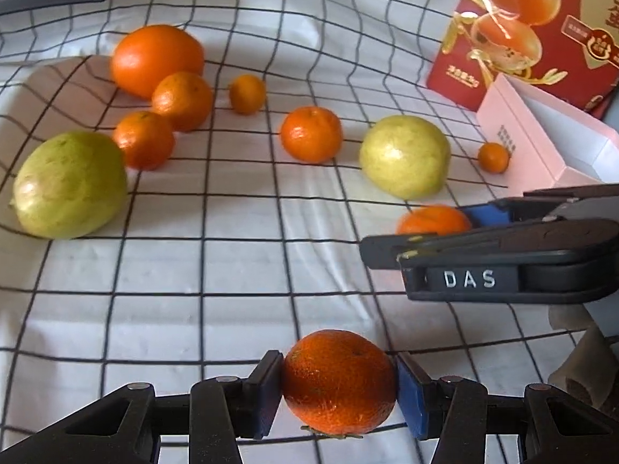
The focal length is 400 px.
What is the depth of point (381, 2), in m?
0.417
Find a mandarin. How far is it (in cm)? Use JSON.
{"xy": [339, 381], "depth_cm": 12.5}
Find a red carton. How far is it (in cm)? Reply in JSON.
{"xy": [560, 6], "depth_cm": 33.3}
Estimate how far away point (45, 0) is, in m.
0.218
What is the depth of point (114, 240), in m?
0.205
